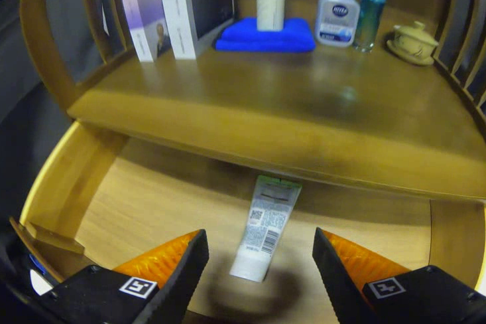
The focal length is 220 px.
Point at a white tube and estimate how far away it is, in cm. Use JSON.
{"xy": [276, 191], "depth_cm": 25.2}
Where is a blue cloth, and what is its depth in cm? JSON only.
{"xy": [241, 38], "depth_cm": 25.9}
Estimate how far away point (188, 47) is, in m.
0.241
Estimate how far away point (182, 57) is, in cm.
25.6
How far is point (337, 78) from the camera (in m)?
0.229
